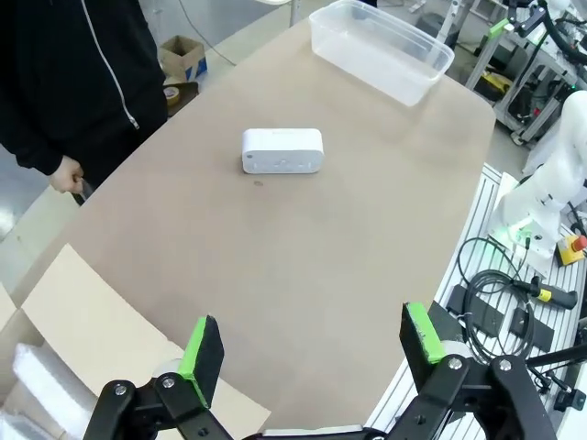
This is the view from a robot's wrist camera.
Can you measure point [175, 71] to point [215, 301]?
(1) 31.3 centimetres
(2) 56.8 centimetres
(3) 103.3 centimetres
(4) 187.6 centimetres
(4) 187.6 centimetres
From the camera's point of view, is point [175, 71] or point [409, 62] farther away?
(1) point [175, 71]
(2) point [409, 62]
(1) point [175, 71]
how far away is point [215, 301] from the camera in this shot
(1) 199.5 centimetres
(2) 97.8 centimetres
(3) 23.5 centimetres
(4) 47.9 centimetres
(4) 47.9 centimetres
how far between point [114, 409] and point [14, 253]
(1) 186.9 centimetres
(2) 360.8 centimetres
(3) 96.8 centimetres
(1) 186.9 centimetres
How far does the camera sit from point [14, 253]?
(1) 14.2 centimetres
(2) 62.3 centimetres
(3) 130.3 centimetres
(4) 29.8 centimetres
(3) 130.3 centimetres
